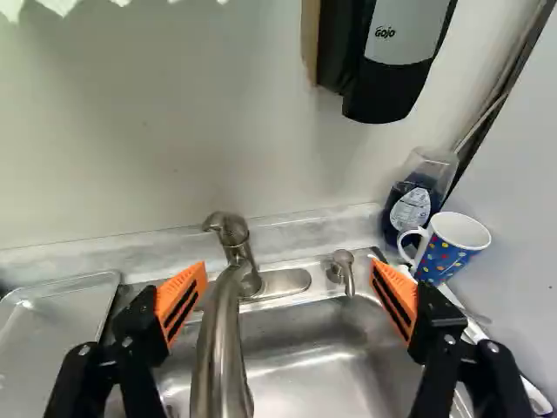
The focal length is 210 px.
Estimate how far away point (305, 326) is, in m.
0.45
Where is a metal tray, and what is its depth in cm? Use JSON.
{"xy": [53, 324], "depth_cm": 35.8}
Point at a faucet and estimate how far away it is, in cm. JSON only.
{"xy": [221, 394], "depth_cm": 15.6}
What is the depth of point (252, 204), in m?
0.42
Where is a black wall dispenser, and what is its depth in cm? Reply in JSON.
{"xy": [379, 45], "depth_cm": 19.5}
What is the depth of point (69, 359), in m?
0.09
